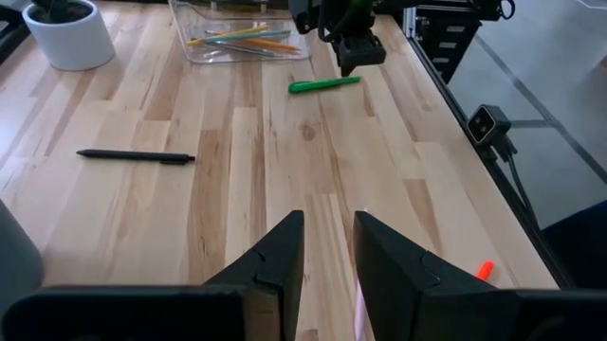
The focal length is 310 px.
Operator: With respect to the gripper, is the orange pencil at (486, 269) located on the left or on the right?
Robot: right
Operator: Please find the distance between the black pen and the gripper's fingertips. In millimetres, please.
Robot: around 343 mm
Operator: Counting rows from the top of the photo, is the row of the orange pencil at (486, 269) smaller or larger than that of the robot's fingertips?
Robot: larger
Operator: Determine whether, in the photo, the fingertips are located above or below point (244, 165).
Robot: below
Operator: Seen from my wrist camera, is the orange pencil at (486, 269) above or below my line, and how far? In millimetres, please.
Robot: 157 mm down
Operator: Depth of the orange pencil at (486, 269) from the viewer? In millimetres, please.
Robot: around 331 mm
